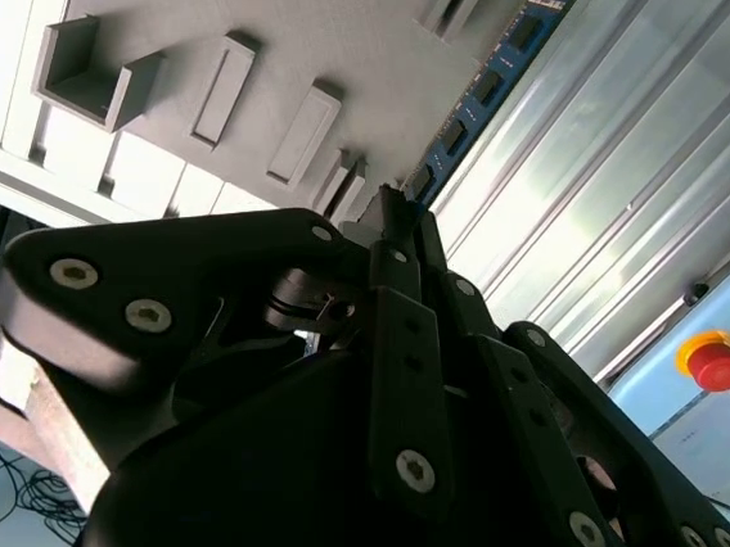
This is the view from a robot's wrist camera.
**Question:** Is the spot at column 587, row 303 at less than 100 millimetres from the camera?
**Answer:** nope

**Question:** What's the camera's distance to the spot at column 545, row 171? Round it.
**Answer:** 29 centimetres

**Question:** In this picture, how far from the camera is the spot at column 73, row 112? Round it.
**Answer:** 23 centimetres

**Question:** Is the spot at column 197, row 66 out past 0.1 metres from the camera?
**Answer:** yep

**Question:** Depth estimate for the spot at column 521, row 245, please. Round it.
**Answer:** 32 centimetres

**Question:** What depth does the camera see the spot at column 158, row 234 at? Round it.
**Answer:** 9 centimetres

